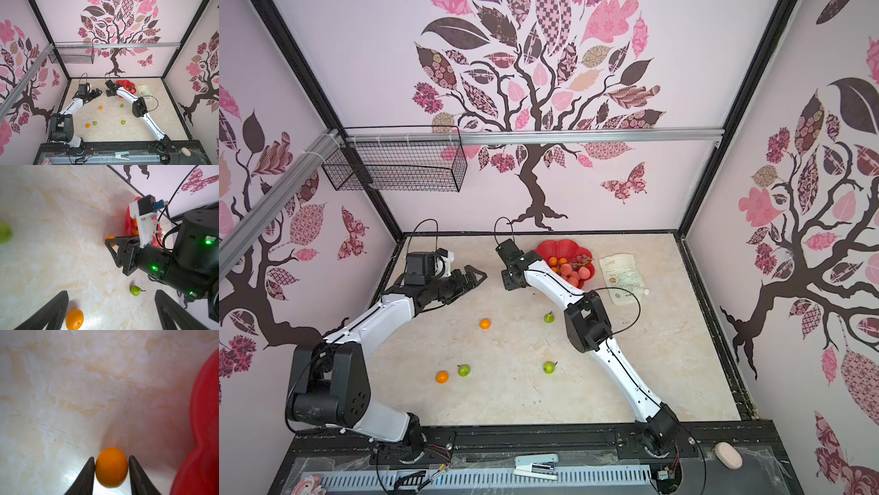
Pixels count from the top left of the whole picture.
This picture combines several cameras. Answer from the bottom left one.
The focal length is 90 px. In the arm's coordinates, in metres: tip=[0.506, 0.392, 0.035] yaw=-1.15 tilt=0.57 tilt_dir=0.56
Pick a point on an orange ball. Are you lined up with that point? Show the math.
Orange ball: pixel (111, 467)
Spot straight below the gripper: (110, 461)
Gap right in the image ~ 0.003 m
Gap up in the image ~ 0.001 m
Image right, in the arm's axes = (cos(yaw), sin(yaw)) = (cos(-1.15), sin(-1.15)) = (0.408, -0.913)
Image up, in the arm's axes = (-sin(yaw), cos(yaw)) = (0.913, 0.408)
Move = gap right * image right + gap up * image up = 0.003 * (0.408, -0.913) + 0.001 * (0.913, 0.408) = (0.002, -0.002) m
Target = tip + move = (0.506, 0.392) + (0.002, -0.002) = (0.508, 0.390) m
Distance to move = sqrt(0.002**2 + (-0.002)**2) = 0.003 m
Lined up (within 0.02 m)? 0.003 < 0.02, so yes
